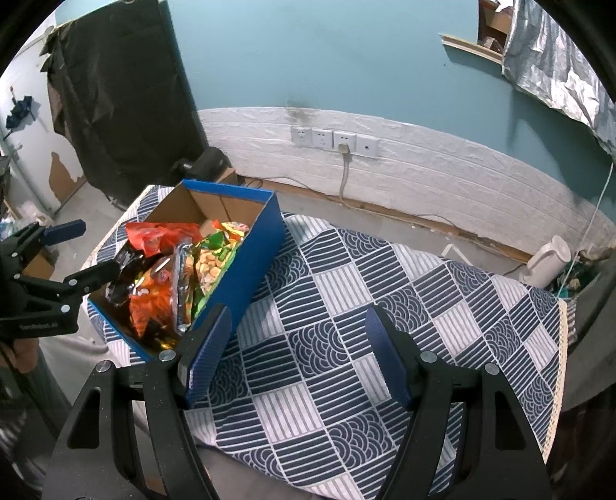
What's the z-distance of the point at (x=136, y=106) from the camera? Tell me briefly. Depth: 661 millimetres.
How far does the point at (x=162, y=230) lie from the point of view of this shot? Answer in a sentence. The point at (x=162, y=230) sits about 349 millimetres away.
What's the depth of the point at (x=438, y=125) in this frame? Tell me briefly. Around 576 millimetres.
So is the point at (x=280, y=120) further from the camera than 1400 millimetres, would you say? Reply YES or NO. NO
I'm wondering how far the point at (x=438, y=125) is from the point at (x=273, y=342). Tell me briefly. Somewhere around 750 millimetres.
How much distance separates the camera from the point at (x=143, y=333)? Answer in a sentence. It's roughly 255 millimetres from the lens.
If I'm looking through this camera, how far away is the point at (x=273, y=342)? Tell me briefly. Depth: 316 millimetres.
